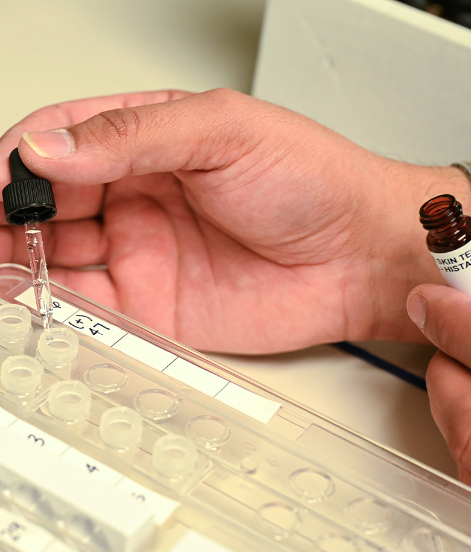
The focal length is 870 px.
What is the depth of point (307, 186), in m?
0.299
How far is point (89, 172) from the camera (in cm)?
26.8
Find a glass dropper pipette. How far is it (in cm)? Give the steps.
Position in the image: (39, 274)
Endpoints: (31, 220), (49, 341)
Apparent size = sqrt((49 - 31)**2 + (341 - 220)**2) = 122 px
Real size ~ 3.7 cm
Depth = focal length * real size / apparent size = 870 * 3.7 / 122 = 26.4 cm
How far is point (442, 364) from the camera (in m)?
0.275
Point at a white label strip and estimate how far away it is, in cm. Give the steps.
Position in the image: (159, 360)
Endpoints: (19, 295), (273, 413)
Apparent size = sqrt((273 - 19)**2 + (413 - 295)**2) = 280 px
Real size ~ 8.2 cm
Depth = focal length * real size / apparent size = 870 * 8.2 / 280 = 25.5 cm
